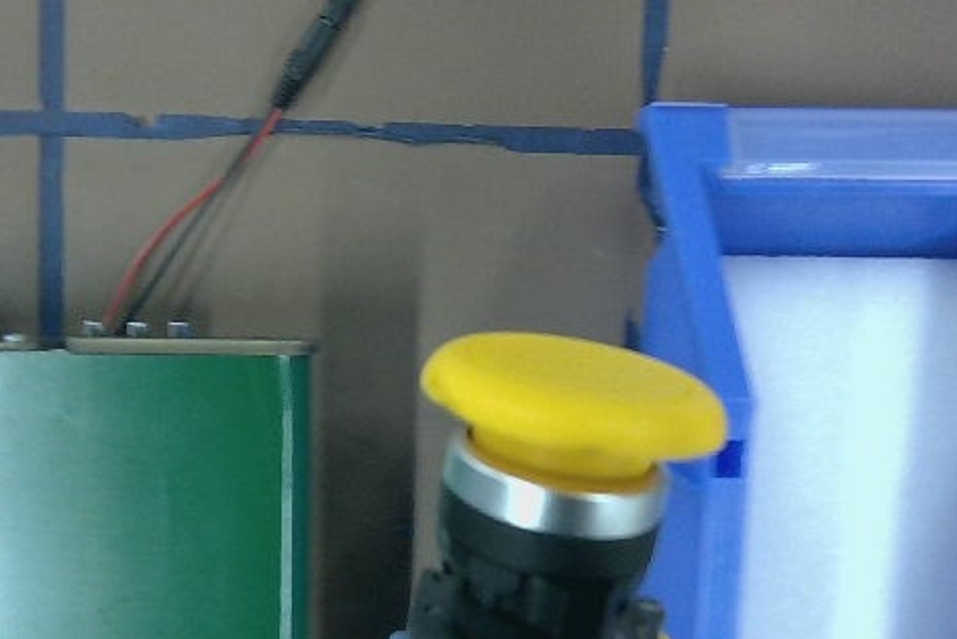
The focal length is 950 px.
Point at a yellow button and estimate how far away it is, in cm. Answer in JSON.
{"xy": [560, 411], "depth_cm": 12.8}
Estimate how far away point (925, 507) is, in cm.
37.0
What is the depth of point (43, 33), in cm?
37.4
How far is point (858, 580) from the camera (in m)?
0.373
